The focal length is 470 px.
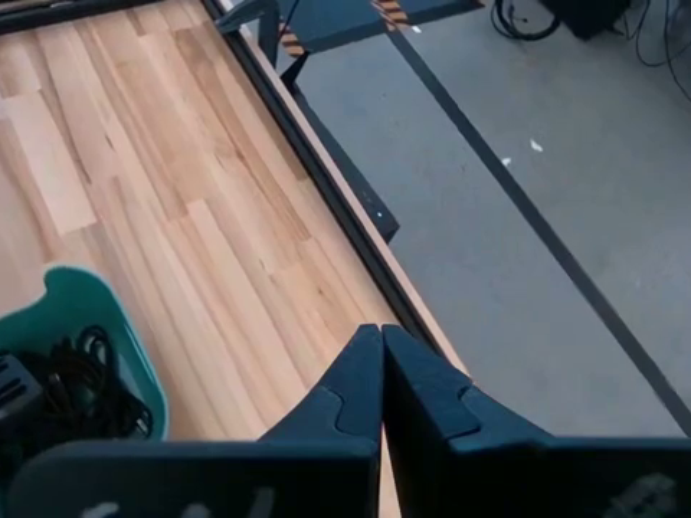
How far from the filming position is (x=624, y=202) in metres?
1.88

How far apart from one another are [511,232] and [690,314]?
74.2cm

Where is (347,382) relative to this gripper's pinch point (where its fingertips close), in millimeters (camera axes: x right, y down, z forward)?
(-9, 1, -35)

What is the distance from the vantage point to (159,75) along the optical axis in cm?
62.2

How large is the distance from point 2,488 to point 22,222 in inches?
10.66

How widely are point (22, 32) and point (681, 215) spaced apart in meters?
2.25

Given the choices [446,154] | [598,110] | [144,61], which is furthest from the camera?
[598,110]

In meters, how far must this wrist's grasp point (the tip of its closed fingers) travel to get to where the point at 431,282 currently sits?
1.48

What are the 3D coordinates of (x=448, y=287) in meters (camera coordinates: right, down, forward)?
(0.344, 0.094, 1.566)

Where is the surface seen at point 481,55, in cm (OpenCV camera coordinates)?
(59.9, -89.7, 205.3)

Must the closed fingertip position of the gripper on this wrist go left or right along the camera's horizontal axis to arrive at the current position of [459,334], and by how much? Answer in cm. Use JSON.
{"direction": "right", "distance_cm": 36.0}

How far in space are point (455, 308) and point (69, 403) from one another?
127.8 centimetres

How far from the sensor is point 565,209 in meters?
1.80

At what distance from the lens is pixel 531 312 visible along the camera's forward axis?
1.59m

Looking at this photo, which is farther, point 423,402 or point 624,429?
point 624,429

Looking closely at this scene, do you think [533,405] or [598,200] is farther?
[598,200]

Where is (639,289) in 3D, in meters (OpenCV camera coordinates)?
(1.092, 0.115, 1.730)

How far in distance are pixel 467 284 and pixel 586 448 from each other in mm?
1602

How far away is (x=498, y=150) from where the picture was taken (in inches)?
72.94

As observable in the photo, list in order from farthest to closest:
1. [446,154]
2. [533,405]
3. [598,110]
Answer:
1. [598,110]
2. [446,154]
3. [533,405]

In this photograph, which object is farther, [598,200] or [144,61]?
[598,200]

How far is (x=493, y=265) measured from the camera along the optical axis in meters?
1.64

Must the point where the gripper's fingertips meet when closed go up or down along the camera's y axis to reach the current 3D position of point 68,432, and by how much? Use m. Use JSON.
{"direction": "down", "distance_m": 0.137}

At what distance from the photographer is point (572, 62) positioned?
84.91 inches

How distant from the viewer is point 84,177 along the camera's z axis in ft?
1.78

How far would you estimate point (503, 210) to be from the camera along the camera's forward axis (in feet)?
5.71

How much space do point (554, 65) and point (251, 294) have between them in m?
2.13
